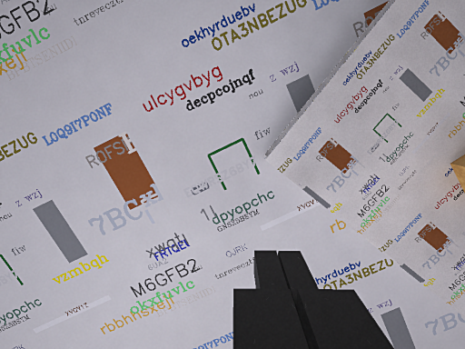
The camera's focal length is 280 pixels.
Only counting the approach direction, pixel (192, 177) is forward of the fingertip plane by 0.031 meters.
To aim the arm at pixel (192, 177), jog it 0.048 meters to the left and 0.038 meters up.
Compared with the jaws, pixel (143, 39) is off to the left.
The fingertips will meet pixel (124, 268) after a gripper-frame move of 0.093 meters to the left, 0.022 meters down and 0.030 meters forward.
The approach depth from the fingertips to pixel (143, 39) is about 0.030 meters.
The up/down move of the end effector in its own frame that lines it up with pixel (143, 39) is 0.115 meters up.
